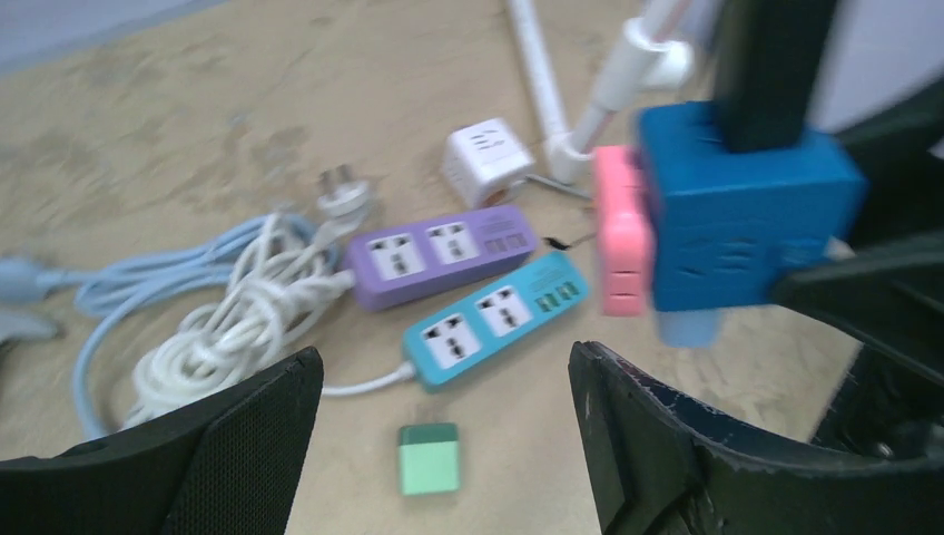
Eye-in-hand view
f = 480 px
<question>To measure how far the pink plug is from the gripper, holding the tape's zero end at the gripper, which way would the tape run as seen from the camera, right or left?</question>
<answer>Right</answer>
<question>From the camera's view, does the blue cube socket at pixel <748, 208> add to the count of things on the gripper's right side?</question>
<answer>Yes</answer>
<question>In the image, which direction should the cyan power strip at pixel <456, 339> be nudged to increase its distance from the blue cube socket, left or right?</question>
<answer>Left</answer>
<question>Suppose a robot labels objects in order along a horizontal pass, and the pink plug gets an earlier label than the purple power strip at pixel <411, 261>. Did it start at the left or right?</question>
<answer>Right</answer>
<question>If I nudge the purple power strip at pixel <411, 261> horizontally to decrease its separation from the gripper, does it move right or left?</question>
<answer>Right</answer>
